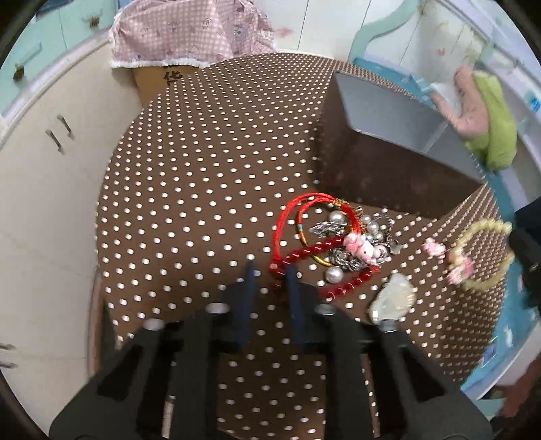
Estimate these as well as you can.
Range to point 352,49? I'd say 102.4 cm.
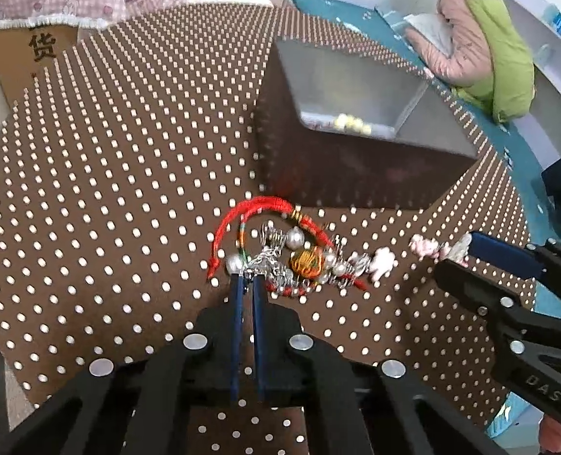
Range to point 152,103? I'd say 20.4 cm.
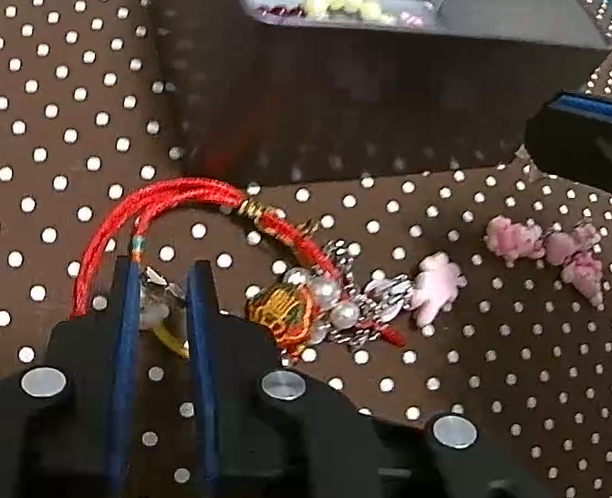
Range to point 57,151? I'd say 15.2 cm.
